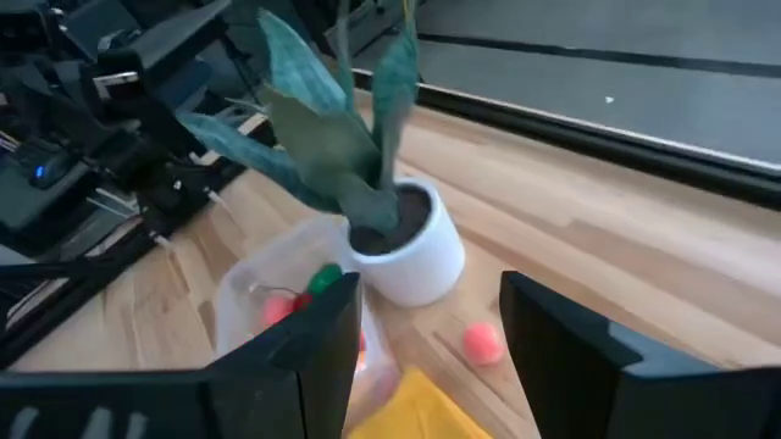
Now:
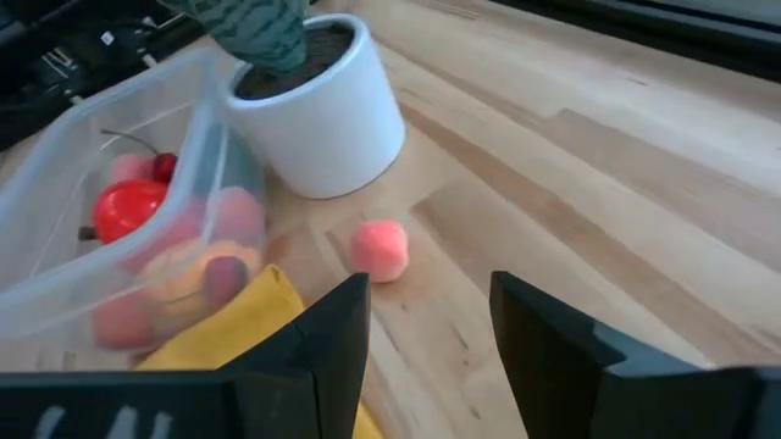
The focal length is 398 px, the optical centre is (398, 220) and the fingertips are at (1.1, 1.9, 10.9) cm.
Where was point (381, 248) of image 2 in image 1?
[485, 343]
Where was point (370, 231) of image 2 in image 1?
[475, 332]
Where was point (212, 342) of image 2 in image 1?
[387, 426]
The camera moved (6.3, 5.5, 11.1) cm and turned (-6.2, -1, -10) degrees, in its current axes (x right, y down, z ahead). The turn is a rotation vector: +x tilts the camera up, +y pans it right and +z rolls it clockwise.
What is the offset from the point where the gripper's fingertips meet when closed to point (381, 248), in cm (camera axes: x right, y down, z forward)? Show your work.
Match in image 1: (485, 343)
Lens distortion: small
With the camera's turn undone = (485, 343) rotated by (6.2, 1, 10) degrees = (471, 311)
Parallax in x = 471 − 381 = 90 px
Pixels from centre = 471 − 398 = 73 px
Depth = (focal length × move right − pixels from centre × move ahead) / parallax = (398 × 6.3 − 73 × 11.1) / 90 = (2507.4 − 810.3) / 90 = 1697.1 / 90 = 18.9 cm
Right of the camera = (x − centre x) × depth / focal length = (381 − 398) × 18.9 / 398 = -0.8 cm
Down from the camera = (y − centre y) × depth / focal length = (248 − 220) × 18.9 / 398 = 1.3 cm
Offset = (right, down, depth) − fingertips = (-0.8, 1.3, 18.9) − (1.1, 1.9, 10.9) = (-1.9, -0.6, 8.0) cm
Between the fingers? no
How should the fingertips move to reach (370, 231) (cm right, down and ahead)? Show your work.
Match in image 1: (475, 332)
Lens distortion: small
With the camera's turn undone = (475, 332) rotated by (6.2, 1, 10) degrees = (464, 299)
Parallax in x = 464 − 370 = 94 px
Pixels from centre = 464 − 398 = 66 px
Depth = (focal length × move right − pixels from centre × move ahead) / parallax = (398 × 6.3 − 66 × 11.1) / 94 = (2507.4 − 732.6) / 94 = 1774.8 / 94 = 18.9 cm
Right of the camera = (x − centre x) × depth / focal length = (370 − 398) × 18.9 / 398 = -1.3 cm
Down from the camera = (y − centre y) × depth / focal length = (231 − 220) × 18.9 / 398 = 0.5 cm
Offset = (right, down, depth) − fingertips = (-1.3, 0.5, 18.9) − (1.1, 1.9, 10.9) = (-2.4, -1.4, 8.0) cm
Between the fingers? no
